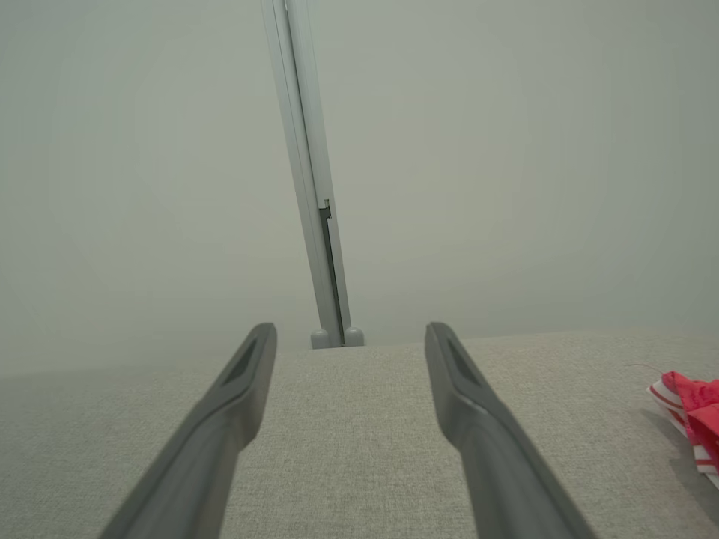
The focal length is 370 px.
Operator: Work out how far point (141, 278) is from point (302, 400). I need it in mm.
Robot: I'd say 593 mm.
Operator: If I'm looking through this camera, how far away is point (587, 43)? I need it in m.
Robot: I'd estimate 0.582 m.
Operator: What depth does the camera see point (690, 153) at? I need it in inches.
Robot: Around 24.1 in.
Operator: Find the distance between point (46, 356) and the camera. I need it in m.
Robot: Estimated at 0.827 m.
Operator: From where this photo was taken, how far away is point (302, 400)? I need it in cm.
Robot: 32.4 cm.
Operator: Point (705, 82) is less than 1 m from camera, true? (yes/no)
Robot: yes
